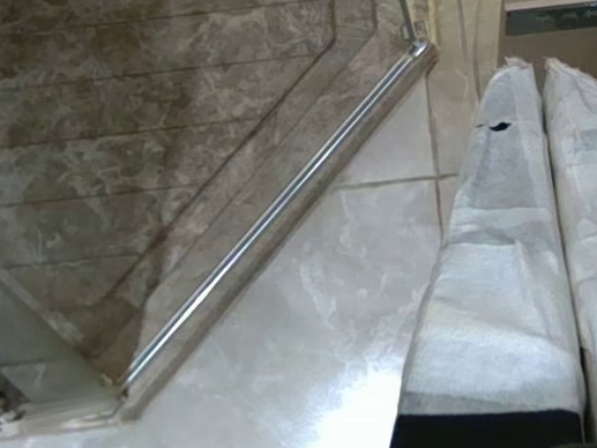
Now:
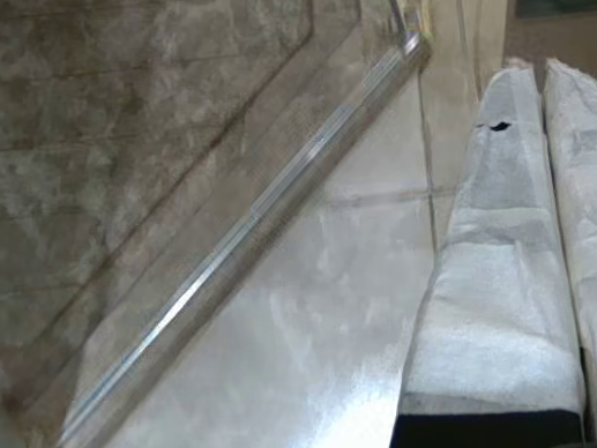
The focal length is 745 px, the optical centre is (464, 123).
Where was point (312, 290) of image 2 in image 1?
[335, 260]
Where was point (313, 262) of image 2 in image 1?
[336, 237]
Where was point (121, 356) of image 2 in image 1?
[177, 312]
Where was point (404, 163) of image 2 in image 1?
[414, 152]
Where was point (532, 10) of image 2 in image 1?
[517, 28]
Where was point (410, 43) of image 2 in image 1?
[419, 48]
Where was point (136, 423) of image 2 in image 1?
[188, 370]
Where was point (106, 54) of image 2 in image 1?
[158, 58]
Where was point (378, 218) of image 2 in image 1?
[391, 199]
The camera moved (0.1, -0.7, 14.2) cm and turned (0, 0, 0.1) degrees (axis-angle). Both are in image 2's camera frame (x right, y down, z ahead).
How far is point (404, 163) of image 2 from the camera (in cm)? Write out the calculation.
Match in image 1: (414, 152)
Lens distortion: small
With the camera's turn undone = (414, 152) rotated by (0, 0, -0.1) degrees = (414, 152)
Parallax in y = 152 − 163 = -11 px
Pixels from centre = 152 − 123 = 29 px
Depth = (focal length × move down − pixels from centre × move ahead) / parallax = (745 × (-0.7) − 29 × 14.2) / (-11) = (-521.5 − 411.8) / (-11) = -933.3 / (-11) = 84.8 cm
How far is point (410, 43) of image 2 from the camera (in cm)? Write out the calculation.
Match in image 1: (419, 48)
Lens distortion: small
With the camera's turn undone = (419, 48) rotated by (0, 0, -0.1) degrees = (419, 48)
Parallax in x = 419 − 410 = 9 px, too small to triangulate
Depth ≈ 83.6 cm
